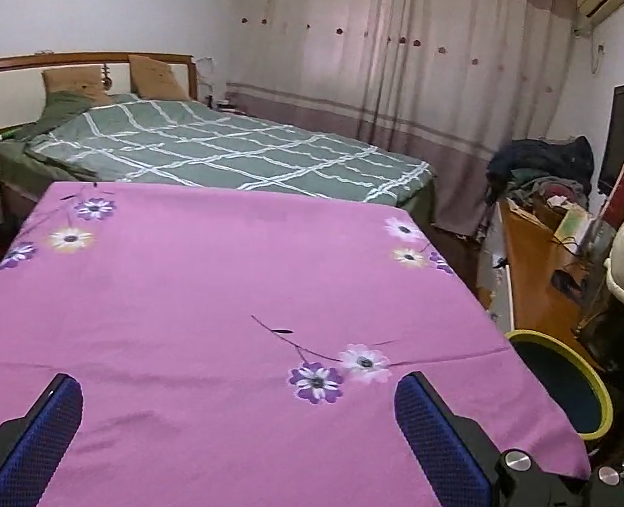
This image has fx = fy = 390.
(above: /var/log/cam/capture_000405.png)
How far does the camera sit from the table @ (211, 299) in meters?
0.38 metres
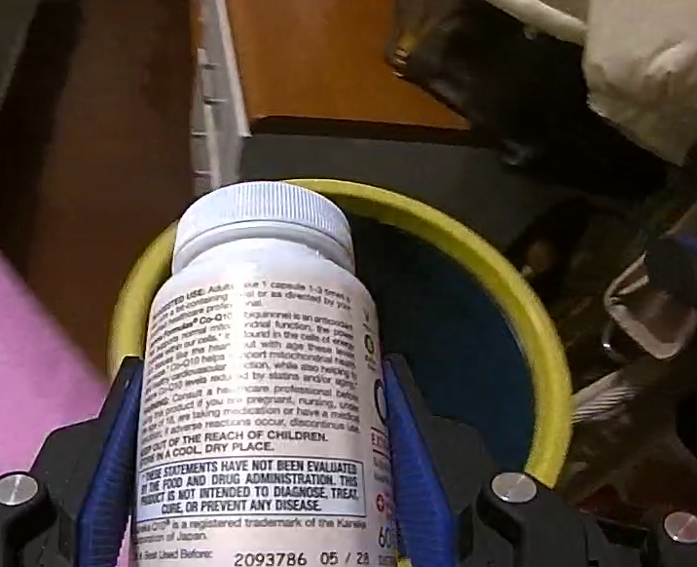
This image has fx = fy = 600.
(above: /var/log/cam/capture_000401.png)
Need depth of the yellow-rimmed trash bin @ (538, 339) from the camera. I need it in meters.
0.32 metres
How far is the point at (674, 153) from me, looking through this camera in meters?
0.36 metres
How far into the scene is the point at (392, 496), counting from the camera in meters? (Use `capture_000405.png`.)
0.23 metres
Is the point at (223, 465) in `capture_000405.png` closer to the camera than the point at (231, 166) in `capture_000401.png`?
yes
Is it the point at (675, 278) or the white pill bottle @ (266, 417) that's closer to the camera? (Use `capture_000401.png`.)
the white pill bottle @ (266, 417)
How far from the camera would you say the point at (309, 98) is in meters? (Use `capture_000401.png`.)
0.63 metres
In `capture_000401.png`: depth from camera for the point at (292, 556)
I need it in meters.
0.08 metres
